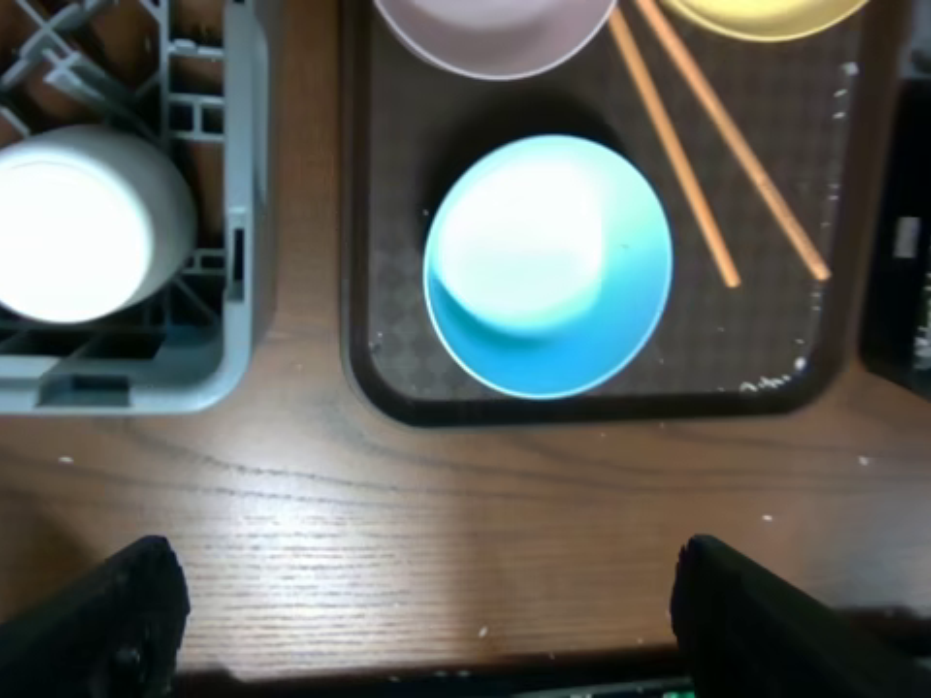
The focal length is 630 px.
Depth to the small white cup, please. I need it in cm. Round it.
The small white cup appears at a camera distance of 19 centimeters.

sideways offset the small white cup vs gripper
I need it in cm. Round it.
Measured left/right from the fingertips, the small white cup sits 11 centimeters left.

